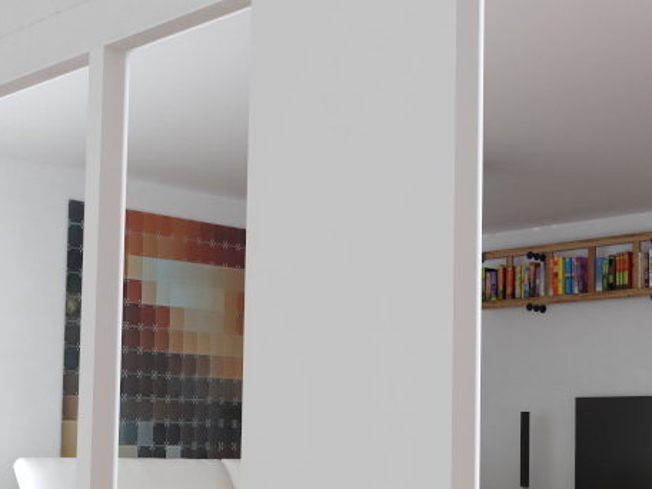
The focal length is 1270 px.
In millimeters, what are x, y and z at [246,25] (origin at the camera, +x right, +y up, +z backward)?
(-302, 828, -4905)

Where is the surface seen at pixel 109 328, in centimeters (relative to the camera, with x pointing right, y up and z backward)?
(-73, -28, -425)

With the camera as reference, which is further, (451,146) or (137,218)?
(137,218)

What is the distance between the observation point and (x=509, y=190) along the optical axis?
7.90m

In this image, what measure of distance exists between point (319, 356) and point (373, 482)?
0.39 meters

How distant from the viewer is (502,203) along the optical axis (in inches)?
327

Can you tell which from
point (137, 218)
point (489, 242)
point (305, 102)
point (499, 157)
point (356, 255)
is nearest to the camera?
point (356, 255)

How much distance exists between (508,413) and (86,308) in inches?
213

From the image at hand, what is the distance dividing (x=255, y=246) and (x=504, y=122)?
2879mm

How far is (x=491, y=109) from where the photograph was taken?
6.03 m

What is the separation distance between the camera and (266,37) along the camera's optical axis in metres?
3.73

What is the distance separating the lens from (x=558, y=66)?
17.6ft

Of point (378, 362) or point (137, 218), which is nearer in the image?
point (378, 362)

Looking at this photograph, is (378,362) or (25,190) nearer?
(378,362)

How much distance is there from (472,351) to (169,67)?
9.04 feet

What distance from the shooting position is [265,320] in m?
3.59

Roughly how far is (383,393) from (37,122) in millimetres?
3716

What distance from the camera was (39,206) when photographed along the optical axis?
7318 mm

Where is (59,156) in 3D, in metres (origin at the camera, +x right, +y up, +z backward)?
(-1.50, 0.49, -7.18)

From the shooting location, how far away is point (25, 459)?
633 cm

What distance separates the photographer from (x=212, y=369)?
26.4 ft

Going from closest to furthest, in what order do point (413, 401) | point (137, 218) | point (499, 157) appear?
point (413, 401) → point (499, 157) → point (137, 218)

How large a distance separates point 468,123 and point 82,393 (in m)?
1.75
